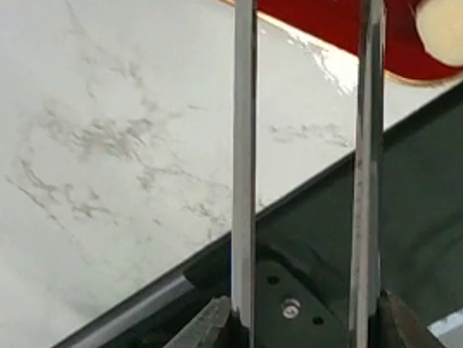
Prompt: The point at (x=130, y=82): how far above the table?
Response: It's 0.000 m up.

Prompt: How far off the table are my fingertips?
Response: The tips are 0.170 m up.

